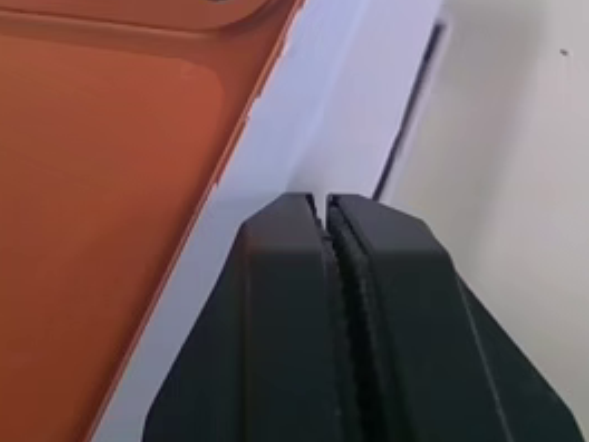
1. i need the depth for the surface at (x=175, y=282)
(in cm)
I'd estimate 9.7 cm.
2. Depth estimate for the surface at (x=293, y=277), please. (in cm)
About 7.5 cm.
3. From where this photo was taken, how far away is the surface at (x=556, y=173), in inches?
6.5 in from the camera.
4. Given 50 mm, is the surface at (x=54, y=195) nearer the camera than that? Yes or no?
No.
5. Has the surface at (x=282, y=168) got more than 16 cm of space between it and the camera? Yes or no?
No.
